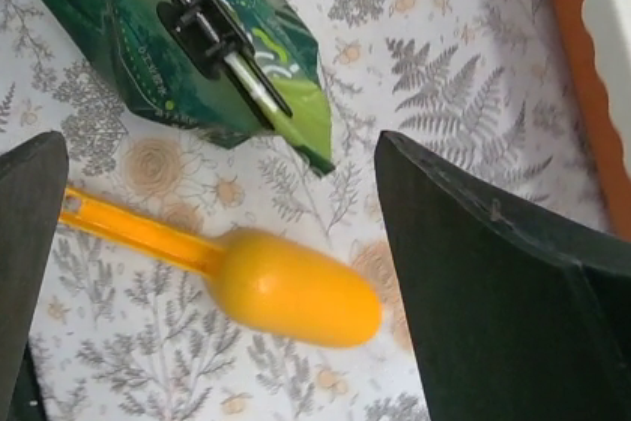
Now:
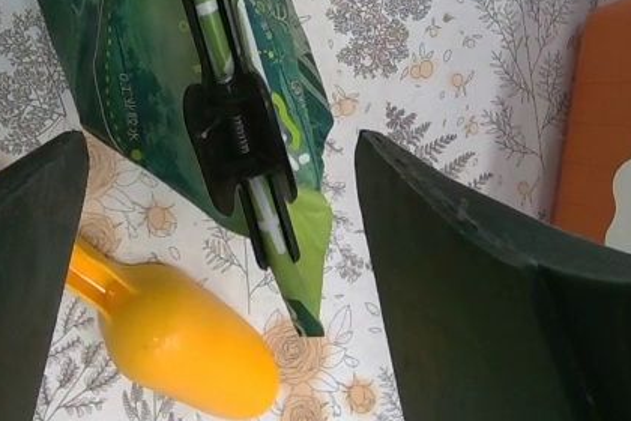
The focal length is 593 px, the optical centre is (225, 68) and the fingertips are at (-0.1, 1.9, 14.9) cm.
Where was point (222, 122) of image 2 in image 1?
[191, 21]
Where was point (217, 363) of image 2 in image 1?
[312, 292]
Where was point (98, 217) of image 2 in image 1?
[178, 206]
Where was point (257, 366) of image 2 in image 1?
[353, 292]
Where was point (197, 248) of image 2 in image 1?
[268, 208]
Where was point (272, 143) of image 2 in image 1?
[227, 25]
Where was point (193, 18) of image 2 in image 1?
out of view
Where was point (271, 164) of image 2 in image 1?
[232, 41]
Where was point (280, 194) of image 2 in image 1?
[257, 67]
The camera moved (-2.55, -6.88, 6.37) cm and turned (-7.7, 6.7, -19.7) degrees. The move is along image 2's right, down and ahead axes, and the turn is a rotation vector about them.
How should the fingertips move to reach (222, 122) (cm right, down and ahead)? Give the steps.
Same point in image 1: (191, 21)
Lens distortion: small
With the camera's turn undone = (191, 21) rotated by (7.7, -6.7, 19.7) degrees = (153, -81)
Disparity in y = -81 - 122 = -203 px
Pixels from centre = -81 - 68 = -149 px
Depth = (focal length * move down - pixels from centre * move ahead) / disparity = (593 * (-6.88) - (-149) * 6.37) / (-203) = (-4079.84 - (-949.13)) / (-203) = -3130.71 / (-203) = 15.4 cm
Right of the camera = (x - centre x) * depth / focal length = (222 - 225) * 15.4 / 593 = -0.1 cm
Down from the camera = (y - centre y) * depth / focal length = (122 - 68) * 15.4 / 593 = 1.4 cm
Offset = (right, down, depth) - fingertips = (-0.1, 1.4, 15.4) - (-0.1, 1.9, 14.9) = (0.0, -0.5, 0.5) cm
If I closed now, would that point be between the fingertips? maybe
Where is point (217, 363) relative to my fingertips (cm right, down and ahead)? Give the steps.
Same point in image 1: (312, 292)
Lens distortion: small
With the camera's turn undone = (312, 292) rotated by (7.7, -6.7, 19.7) degrees = (178, 209)
Disparity in y = 209 - 363 = -154 px
Pixels from centre = 209 - 68 = 141 px
Depth = (focal length * move down - pixels from centre * move ahead) / disparity = (593 * (-6.88) - 141 * 6.37) / (-154) = (-4079.84 - 898.17) / (-154) = -4978.01 / (-154) = 32.3 cm
Right of the camera = (x - centre x) * depth / focal length = (217 - 225) * 32.3 / 593 = -0.4 cm
Down from the camera = (y - centre y) * depth / focal length = (363 - 68) * 32.3 / 593 = 16.1 cm
Offset = (right, down, depth) - fingertips = (-0.4, 16.1, 32.3) - (-0.1, 1.9, 14.9) = (-0.3, 14.2, 17.4) cm
If I closed now, would that point be between the fingertips? no
